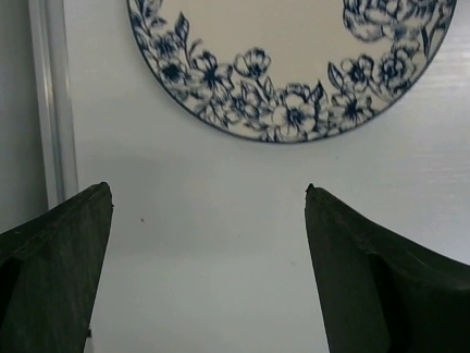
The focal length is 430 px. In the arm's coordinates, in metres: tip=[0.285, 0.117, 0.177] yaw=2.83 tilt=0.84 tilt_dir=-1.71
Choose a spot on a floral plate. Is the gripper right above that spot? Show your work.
Floral plate: pixel (292, 3)
Where the gripper would land: (262, 156)
Offset right in the image ≈ 0.022 m
Offset up in the image ≈ 0.107 m
Image right, in the arm's axes = (cos(yaw), sin(yaw)) = (cos(2.83), sin(2.83)) = (-0.952, 0.307)
Image up, in the arm's axes = (-sin(yaw), cos(yaw)) = (-0.307, -0.952)
Move = offset right × image right + offset up × image up = 0.022 × (-0.952, 0.307) + 0.107 × (-0.307, -0.952) = (-0.054, -0.095) m
Target = tip + move = (0.285, 0.117) + (-0.054, -0.095) = (0.231, 0.022) m
Distance to move = √((-0.054)² + (-0.095)²) = 0.109 m
Lined up (within 0.02 m)? 0.109 ≥ 0.02, so no
